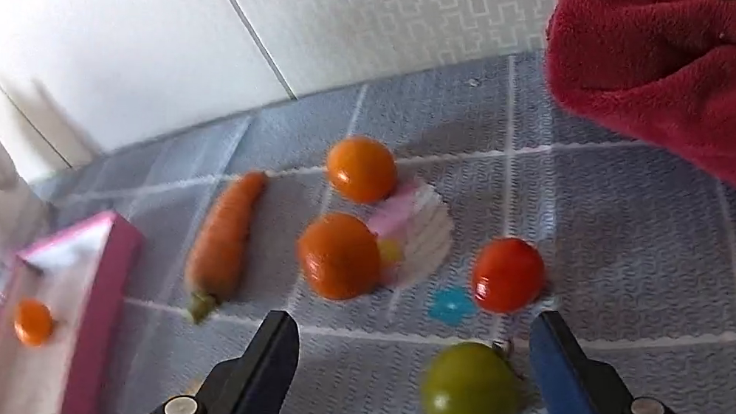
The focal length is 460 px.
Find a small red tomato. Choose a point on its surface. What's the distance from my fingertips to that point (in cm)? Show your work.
Where the fingertips would meet: pixel (416, 321), depth ≈ 12.9 cm
Small red tomato: pixel (510, 268), depth ≈ 16.8 cm
Forward = object depth - fingertip depth = 16.8 - 12.9 = 3.9 cm
Right of the fingertips ≈ 3.6 cm
Down from the fingertips ≈ -0.9 cm
Distance = sqrt(forward^2 + right^2 + down^2) = sqrt(3.9^2 + 3.6^2 + (-0.9)^2) = 5.4 cm
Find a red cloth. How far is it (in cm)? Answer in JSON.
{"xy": [649, 46], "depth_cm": 16.5}
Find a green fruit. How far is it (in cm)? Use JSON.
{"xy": [469, 385], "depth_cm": 13.8}
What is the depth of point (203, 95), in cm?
36.7
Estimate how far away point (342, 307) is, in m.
0.210
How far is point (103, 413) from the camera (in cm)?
21.0
